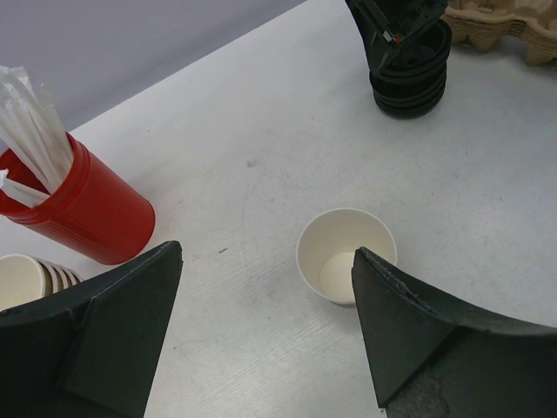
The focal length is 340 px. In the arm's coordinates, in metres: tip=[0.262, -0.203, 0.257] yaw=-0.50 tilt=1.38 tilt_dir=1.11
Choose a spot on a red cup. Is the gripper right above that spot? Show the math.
Red cup: pixel (96, 215)
Going straight down, the gripper lands at: (320, 337)
Gap right in the image ≈ -0.227 m
Gap up in the image ≈ 0.114 m
Image right, in the arm's axes = (cos(yaw), sin(yaw)) = (cos(-0.50), sin(-0.50)) = (0.878, -0.479)
Image up, in the arm's axes = (-sin(yaw), cos(yaw)) = (0.479, 0.878)
Move = gap right × image right + gap up × image up = -0.227 × (0.878, -0.479) + 0.114 × (0.479, 0.878) = (-0.145, 0.209) m
Goal = tip + move = (0.262, -0.203) + (-0.145, 0.209) = (0.117, 0.006) m
Length of the move = √((-0.145)² + 0.209²) = 0.254 m
Lined up (within 0.02 m)? 0.254 ≥ 0.02, so no
